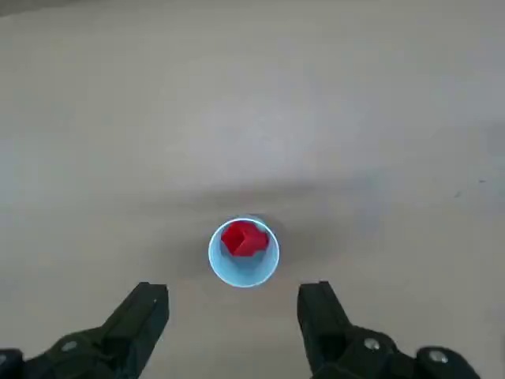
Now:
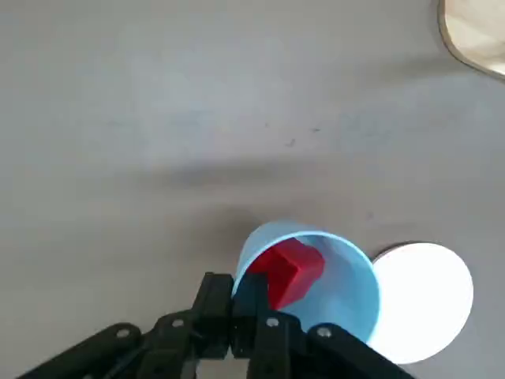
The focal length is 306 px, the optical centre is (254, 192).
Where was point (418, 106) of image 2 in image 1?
out of view
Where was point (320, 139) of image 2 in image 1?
[485, 190]
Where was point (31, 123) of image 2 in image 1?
[237, 192]
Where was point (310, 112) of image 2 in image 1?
[474, 166]
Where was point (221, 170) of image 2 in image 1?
[393, 223]
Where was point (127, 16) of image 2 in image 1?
[315, 100]
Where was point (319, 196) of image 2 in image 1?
[486, 243]
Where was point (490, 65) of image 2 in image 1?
out of view
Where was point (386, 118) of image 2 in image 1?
out of view
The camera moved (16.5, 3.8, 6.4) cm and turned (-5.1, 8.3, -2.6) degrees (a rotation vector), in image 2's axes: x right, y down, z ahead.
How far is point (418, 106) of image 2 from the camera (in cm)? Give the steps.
Match in image 1: out of view, so can't triangulate
Depth by eye ≈ 38.7 cm
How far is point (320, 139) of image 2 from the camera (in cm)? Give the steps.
Match in image 1: (485, 190)
Lens distortion: small
Corrected for the turn = (485, 190) rotated by (5.1, -8.3, 2.6) degrees = (423, 173)
Disparity in x = 423 - 320 = 103 px
Pixels from centre = 423 - 254 = 169 px
Depth = (focal length · move right - pixels from centre · move ahead) / disparity = (306 · 16.5 - 169 · 6.4) / 103 = (5049 - 1081.6) / 103 = 3967.4 / 103 = 38.5 cm
